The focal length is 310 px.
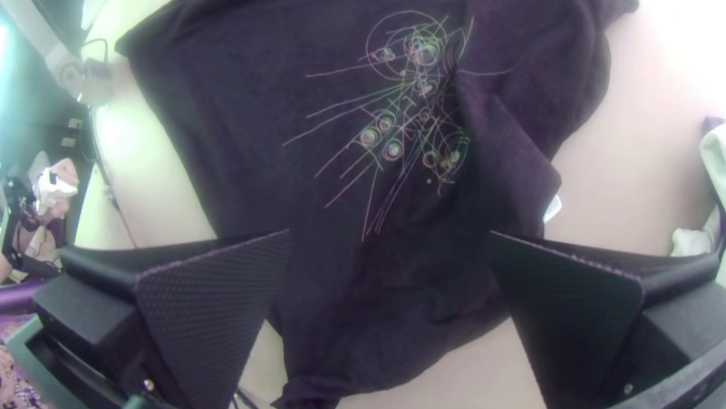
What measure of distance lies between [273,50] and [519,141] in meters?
0.25

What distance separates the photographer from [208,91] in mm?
314

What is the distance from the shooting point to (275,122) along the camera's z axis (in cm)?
29.1

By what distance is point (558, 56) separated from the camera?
19.4cm

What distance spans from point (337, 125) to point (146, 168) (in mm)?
298

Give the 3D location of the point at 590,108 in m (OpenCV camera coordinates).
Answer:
(0.196, -0.077, 0.206)

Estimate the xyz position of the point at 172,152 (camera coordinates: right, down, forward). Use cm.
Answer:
(-24.5, -5.6, 34.1)

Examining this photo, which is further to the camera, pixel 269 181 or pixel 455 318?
pixel 269 181

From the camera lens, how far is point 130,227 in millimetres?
383

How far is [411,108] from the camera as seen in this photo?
255 millimetres

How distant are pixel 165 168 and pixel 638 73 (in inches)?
21.70

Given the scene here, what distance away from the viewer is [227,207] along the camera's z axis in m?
0.30

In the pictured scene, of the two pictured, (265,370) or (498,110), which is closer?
(498,110)

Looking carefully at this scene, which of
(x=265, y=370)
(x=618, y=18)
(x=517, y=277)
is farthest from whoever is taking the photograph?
(x=265, y=370)

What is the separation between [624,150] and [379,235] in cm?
23.9

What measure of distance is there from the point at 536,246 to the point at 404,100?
209 mm

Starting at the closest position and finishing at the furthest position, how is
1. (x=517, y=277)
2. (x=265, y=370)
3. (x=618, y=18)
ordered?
(x=517, y=277), (x=618, y=18), (x=265, y=370)

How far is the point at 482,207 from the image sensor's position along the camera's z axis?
216 millimetres

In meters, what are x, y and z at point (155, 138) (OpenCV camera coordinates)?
(-0.287, -0.078, 0.350)

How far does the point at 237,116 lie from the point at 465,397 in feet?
1.24

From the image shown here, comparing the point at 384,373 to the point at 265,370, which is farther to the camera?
the point at 265,370

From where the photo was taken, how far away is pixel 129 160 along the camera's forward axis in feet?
1.23

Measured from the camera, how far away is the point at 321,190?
280 mm
